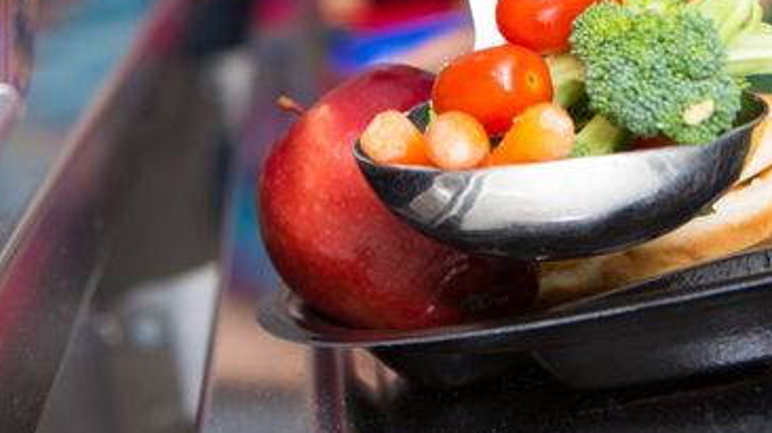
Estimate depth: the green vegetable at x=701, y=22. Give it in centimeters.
76.5

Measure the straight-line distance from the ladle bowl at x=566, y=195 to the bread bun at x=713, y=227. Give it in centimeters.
9.0

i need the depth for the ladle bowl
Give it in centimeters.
72.2

